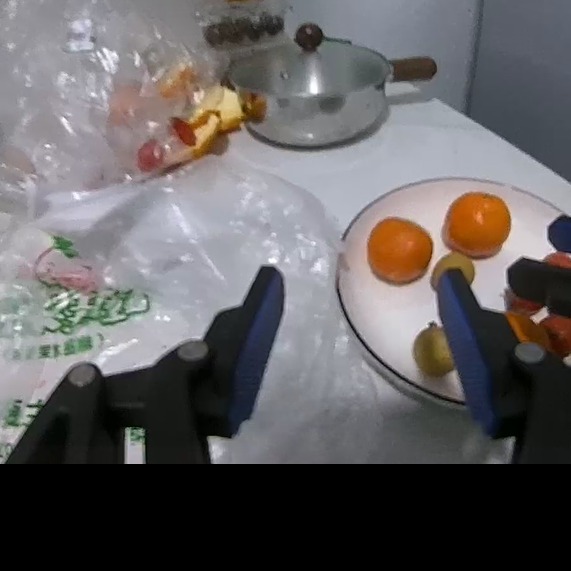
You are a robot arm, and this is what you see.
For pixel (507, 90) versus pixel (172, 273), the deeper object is pixel (507, 90).
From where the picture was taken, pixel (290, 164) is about 352 millimetres away.
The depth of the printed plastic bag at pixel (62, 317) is 237 millimetres.
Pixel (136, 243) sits 232 millimetres from the camera.
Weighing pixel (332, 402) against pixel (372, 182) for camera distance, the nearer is pixel (332, 402).
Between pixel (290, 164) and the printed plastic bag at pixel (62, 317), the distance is 235 millimetres.
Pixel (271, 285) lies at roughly 114 millimetres from the camera.
